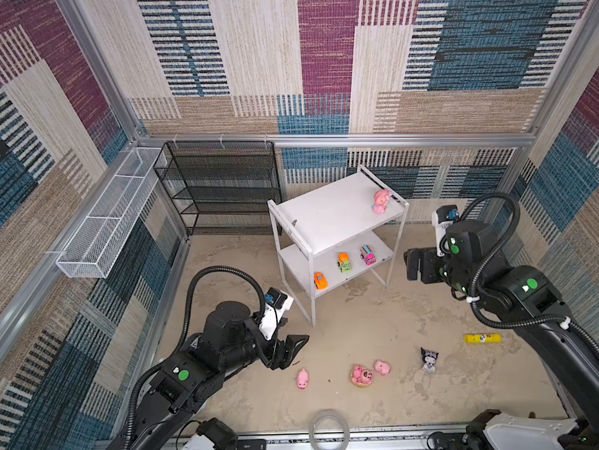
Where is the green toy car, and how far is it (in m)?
(343, 262), 0.882 m
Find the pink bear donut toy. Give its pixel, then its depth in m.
(361, 377), 0.837 m
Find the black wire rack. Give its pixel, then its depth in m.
(216, 187), 1.120 m
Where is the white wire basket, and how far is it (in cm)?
(92, 249), 72.0 cm
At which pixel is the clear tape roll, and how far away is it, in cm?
(341, 419), 77.5 cm
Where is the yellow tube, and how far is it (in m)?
(469, 339), 0.914 m
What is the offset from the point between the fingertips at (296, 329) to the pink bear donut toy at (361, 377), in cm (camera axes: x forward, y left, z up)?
14.7, -16.1, -16.0
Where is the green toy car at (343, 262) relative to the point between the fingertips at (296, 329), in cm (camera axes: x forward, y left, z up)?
19.1, -11.6, 14.4
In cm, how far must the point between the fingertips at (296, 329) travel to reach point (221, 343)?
22.2
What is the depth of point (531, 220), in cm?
99.9
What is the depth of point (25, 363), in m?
0.60
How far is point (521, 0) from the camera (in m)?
0.72
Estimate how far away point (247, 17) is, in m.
0.73
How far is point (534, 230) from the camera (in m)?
0.99
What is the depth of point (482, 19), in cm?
74.3
